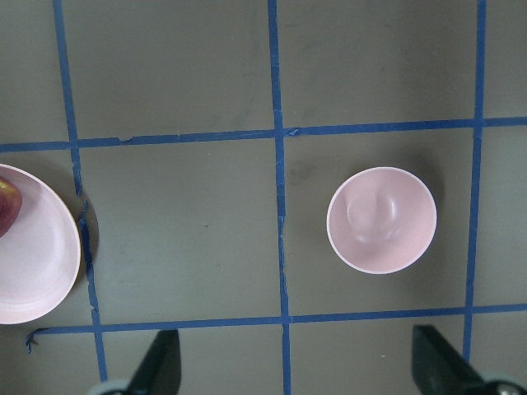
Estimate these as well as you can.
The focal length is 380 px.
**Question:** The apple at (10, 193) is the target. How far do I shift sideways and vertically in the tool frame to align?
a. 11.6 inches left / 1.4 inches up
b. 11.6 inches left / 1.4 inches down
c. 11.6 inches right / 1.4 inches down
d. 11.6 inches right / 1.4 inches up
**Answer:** a. 11.6 inches left / 1.4 inches up

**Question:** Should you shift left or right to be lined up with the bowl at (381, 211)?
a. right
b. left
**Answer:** a. right

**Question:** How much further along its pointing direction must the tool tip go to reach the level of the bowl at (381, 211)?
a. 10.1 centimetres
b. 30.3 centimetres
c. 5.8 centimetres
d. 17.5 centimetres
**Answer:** b. 30.3 centimetres

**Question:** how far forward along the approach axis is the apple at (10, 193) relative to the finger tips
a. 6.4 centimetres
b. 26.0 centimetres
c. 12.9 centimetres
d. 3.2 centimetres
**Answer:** b. 26.0 centimetres

